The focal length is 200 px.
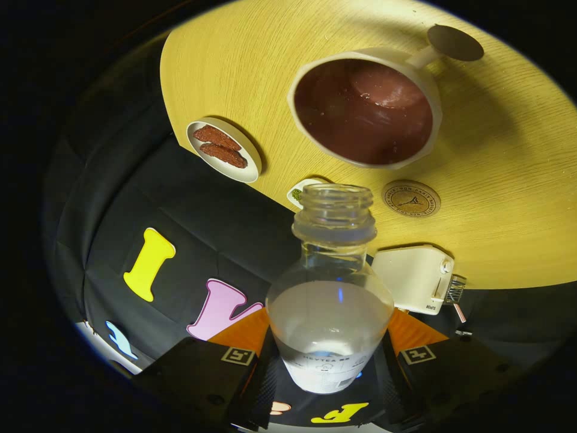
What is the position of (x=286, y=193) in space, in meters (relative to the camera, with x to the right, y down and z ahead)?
(-0.005, -0.067, 0.511)

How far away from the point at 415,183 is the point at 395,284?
0.248 meters

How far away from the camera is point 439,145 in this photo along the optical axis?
16.4 centimetres

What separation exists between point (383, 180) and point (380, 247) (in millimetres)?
319

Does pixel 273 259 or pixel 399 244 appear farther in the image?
pixel 273 259

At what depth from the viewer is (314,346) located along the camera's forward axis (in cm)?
7.1

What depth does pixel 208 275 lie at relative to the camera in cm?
61.1

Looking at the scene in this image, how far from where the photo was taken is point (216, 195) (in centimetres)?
69.1

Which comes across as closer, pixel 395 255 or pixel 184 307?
pixel 395 255

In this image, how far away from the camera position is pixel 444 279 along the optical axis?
0.286 m

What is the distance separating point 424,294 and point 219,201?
0.687 meters

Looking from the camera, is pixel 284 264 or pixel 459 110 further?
pixel 284 264

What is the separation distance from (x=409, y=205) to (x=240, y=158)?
13.95 inches

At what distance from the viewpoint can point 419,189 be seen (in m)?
0.239

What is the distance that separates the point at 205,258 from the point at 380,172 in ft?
1.994

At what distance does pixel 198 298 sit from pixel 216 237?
0.258m

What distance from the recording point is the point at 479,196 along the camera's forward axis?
6.96 inches

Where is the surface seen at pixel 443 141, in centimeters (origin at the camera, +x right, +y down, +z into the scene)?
(16.7, -10.2, 15.5)

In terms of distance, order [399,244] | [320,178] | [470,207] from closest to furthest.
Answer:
[470,207] → [320,178] → [399,244]

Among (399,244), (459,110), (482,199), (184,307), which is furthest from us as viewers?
(184,307)

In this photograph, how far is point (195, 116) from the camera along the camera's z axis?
1.154 feet

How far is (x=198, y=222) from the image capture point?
658 millimetres

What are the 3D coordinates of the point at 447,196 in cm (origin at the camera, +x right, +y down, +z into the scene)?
(23.4, -3.8, 22.3)
